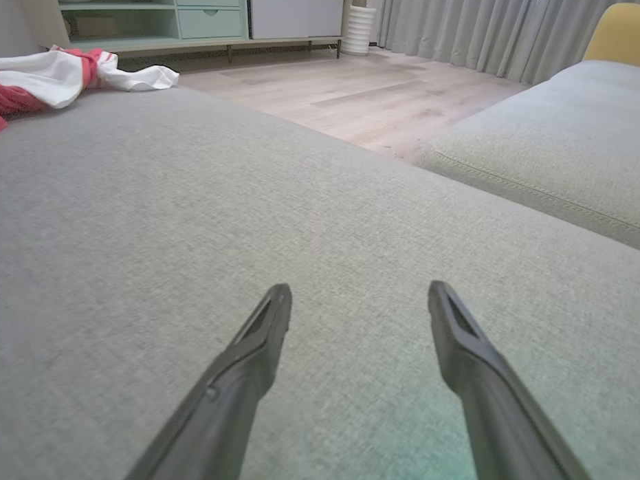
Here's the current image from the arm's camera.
The distance between the lens and the grey sofa at pixel (601,149) is 45.1 centimetres.
The nearer to the camera, of the surface at (259,95) and the surface at (182,191), is the surface at (182,191).
The distance between the camera and the surface at (25,182) comes out to 24.3 centimetres.
Measured from the camera, the surface at (76,302) is 15.9 centimetres away.
